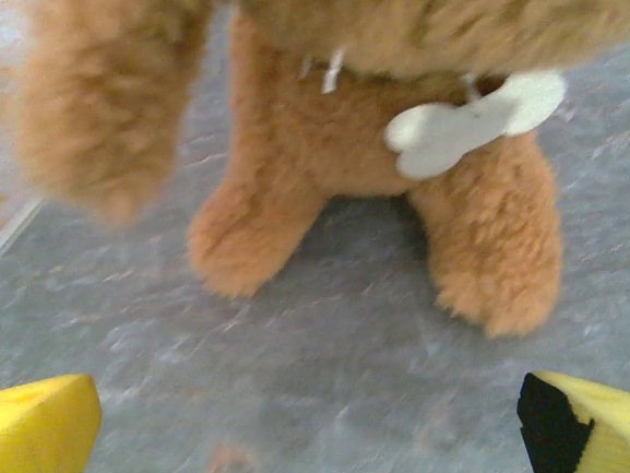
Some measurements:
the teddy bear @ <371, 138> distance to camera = 13.0 cm
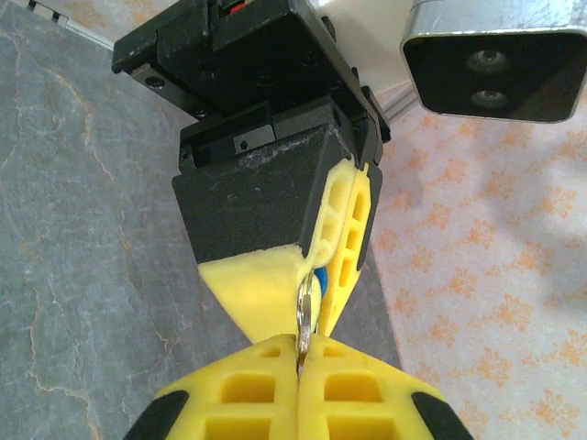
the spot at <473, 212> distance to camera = 66.8 cm
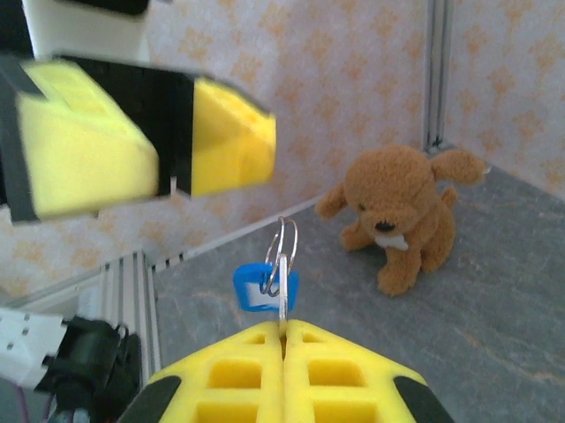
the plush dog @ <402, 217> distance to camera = 41.9 cm
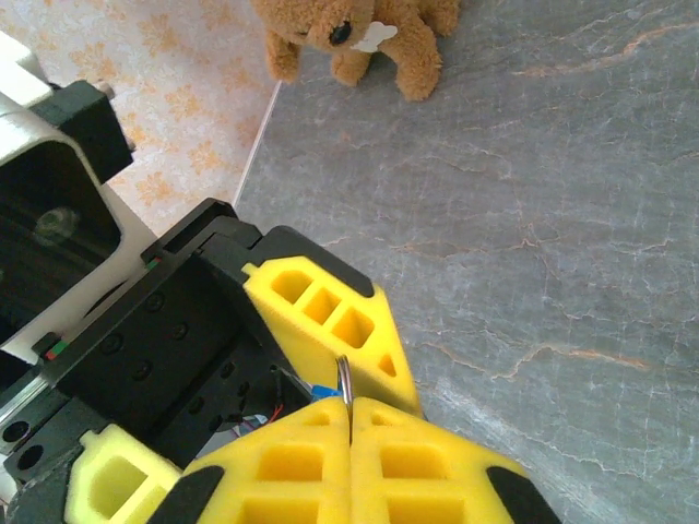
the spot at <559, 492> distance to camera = 34.7 cm
